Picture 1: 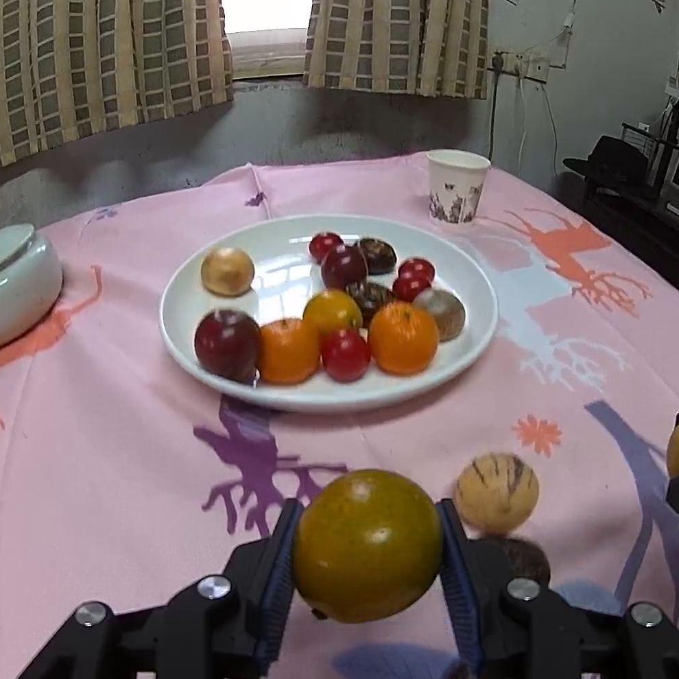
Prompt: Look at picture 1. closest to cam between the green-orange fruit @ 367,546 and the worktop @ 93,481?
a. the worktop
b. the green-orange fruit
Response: b

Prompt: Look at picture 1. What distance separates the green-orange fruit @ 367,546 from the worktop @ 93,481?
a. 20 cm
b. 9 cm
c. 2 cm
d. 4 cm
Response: a

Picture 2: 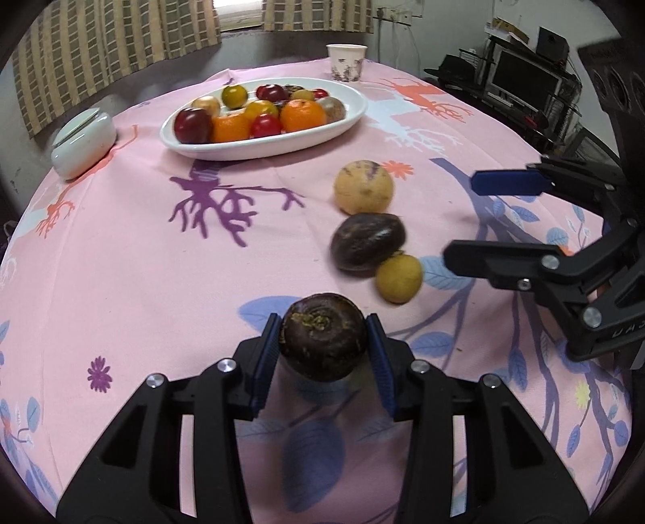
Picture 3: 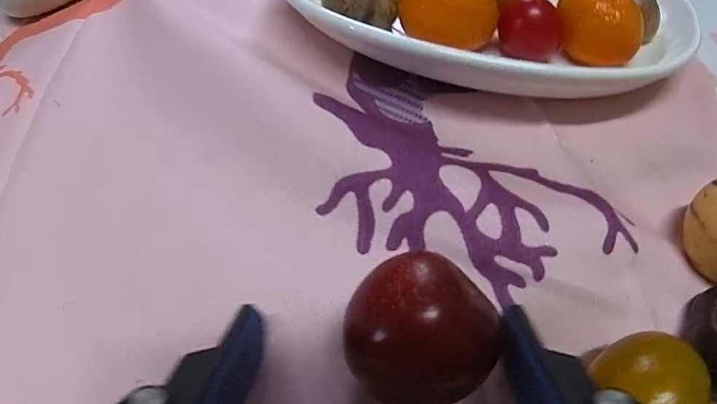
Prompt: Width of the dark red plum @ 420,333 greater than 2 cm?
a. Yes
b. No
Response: a

